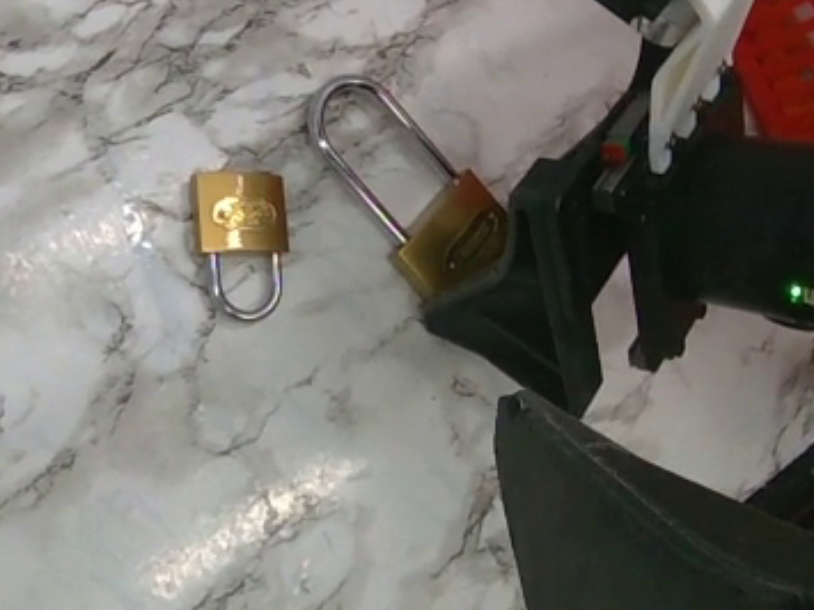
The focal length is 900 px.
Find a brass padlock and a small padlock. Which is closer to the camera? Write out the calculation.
Brass padlock: pixel (457, 239), depth: about 38.0 cm
Small padlock: pixel (237, 205), depth: about 34.3 cm
Comparison: 34.3 < 38.0
Closer: small padlock
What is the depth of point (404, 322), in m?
0.380
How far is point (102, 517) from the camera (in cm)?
31.5
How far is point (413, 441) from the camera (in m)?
0.374
